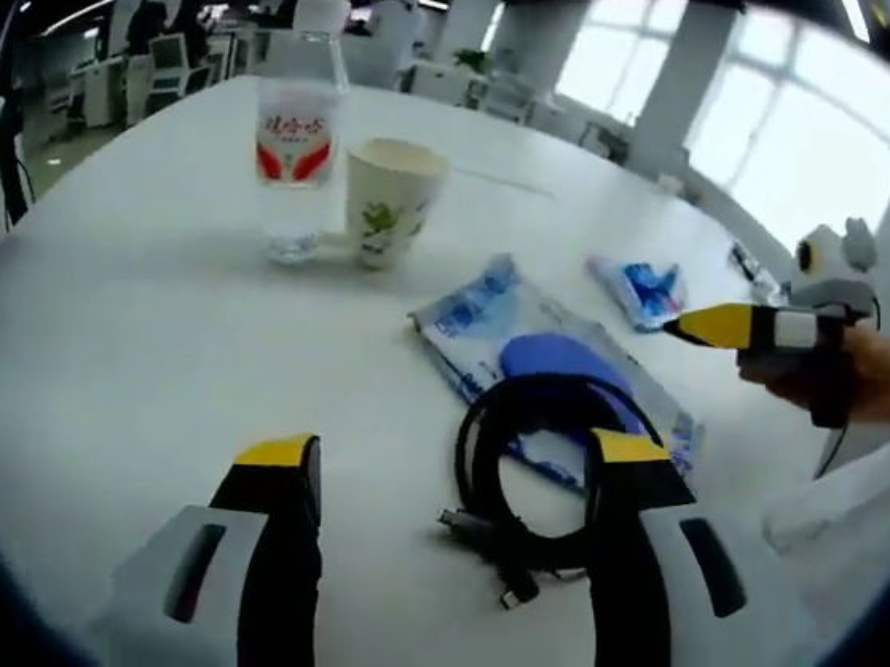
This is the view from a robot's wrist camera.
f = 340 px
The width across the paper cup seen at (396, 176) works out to 5.5 cm.
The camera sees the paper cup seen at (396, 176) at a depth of 19.4 cm.
